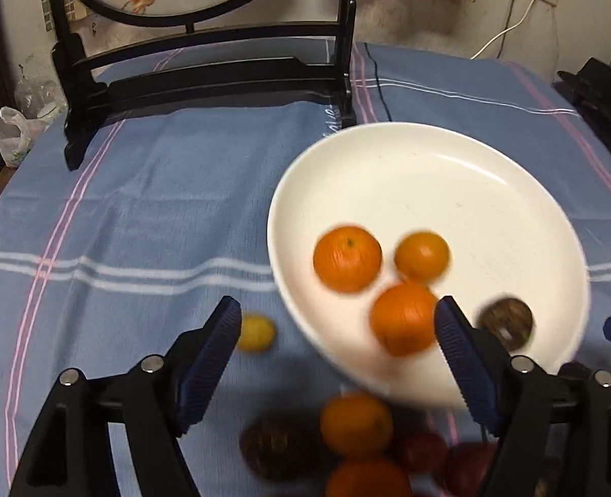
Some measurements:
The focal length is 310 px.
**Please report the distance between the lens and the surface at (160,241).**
9.3 inches

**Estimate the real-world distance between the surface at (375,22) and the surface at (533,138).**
29.6 inches

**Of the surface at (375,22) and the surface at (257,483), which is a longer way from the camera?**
the surface at (375,22)

